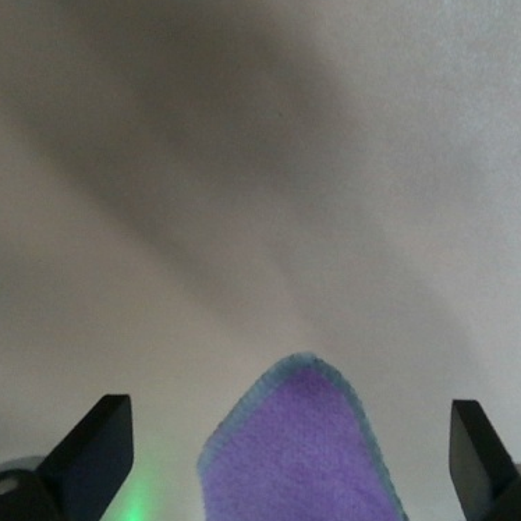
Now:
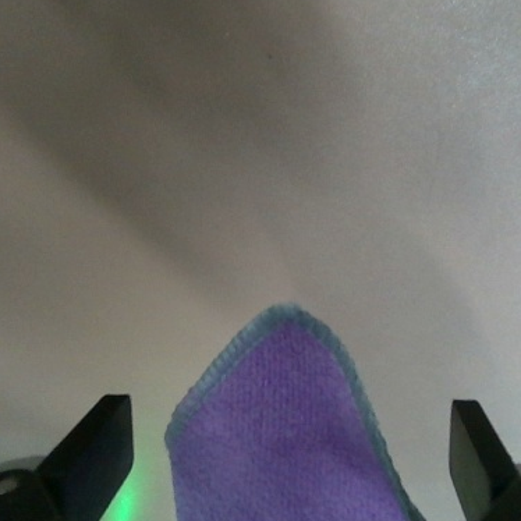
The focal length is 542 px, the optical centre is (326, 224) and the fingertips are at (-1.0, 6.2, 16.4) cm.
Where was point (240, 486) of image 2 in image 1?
[264, 510]
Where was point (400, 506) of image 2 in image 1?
out of view
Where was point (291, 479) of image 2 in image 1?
[308, 504]
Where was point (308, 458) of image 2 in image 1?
[322, 485]
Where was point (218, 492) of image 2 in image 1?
[244, 515]
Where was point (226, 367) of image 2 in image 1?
[251, 405]
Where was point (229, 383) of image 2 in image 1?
[253, 420]
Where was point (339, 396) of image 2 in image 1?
[349, 431]
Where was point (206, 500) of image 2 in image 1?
out of view
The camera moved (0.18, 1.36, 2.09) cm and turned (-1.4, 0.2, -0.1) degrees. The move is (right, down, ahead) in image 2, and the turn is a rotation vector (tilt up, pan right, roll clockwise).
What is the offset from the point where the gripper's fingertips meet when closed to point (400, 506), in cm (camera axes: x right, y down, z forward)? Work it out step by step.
In image 1: out of view, so can't triangulate
Estimated depth ≈ 14.8 cm
Right of the camera = (x - centre x) × depth / focal length = (400 - 326) × 14.8 / 542 = 2.0 cm
Down from the camera = (y - centre y) × depth / focal length = (506 - 224) × 14.8 / 542 = 7.7 cm
From the fingertips = (right, down, depth) - fingertips = (2.0, 7.7, 14.8) - (-1.0, 6.2, 16.4) = (3.0, 1.5, -1.6) cm
Between the fingers? maybe
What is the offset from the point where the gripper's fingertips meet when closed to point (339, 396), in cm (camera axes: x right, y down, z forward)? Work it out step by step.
In image 1: (349, 431)
Lens distortion: small
Corrected for the turn = (349, 431) rotated by (1.4, -0.2, 0.1) degrees = (347, 416)
Shift in y = 416 - 396 = 20 px
Pixels from centre = 416 - 224 = 192 px
Depth = (focal length × move down - pixels from centre × move ahead) / shift = (542 × 1.36 - 192 × 2.09) / 20 = (737.12 - 401.28) / 20 = 335.84 / 20 = 16.8 cm
Right of the camera = (x - centre x) × depth / focal length = (339 - 326) × 16.8 / 542 = 0.4 cm
Down from the camera = (y - centre y) × depth / focal length = (396 - 224) × 16.8 / 542 = 5.3 cm
From the fingertips = (right, down, depth) - fingertips = (0.4, 5.3, 16.8) - (-1.0, 6.2, 16.4) = (1.4, -0.9, 0.4) cm
Between the fingers? yes
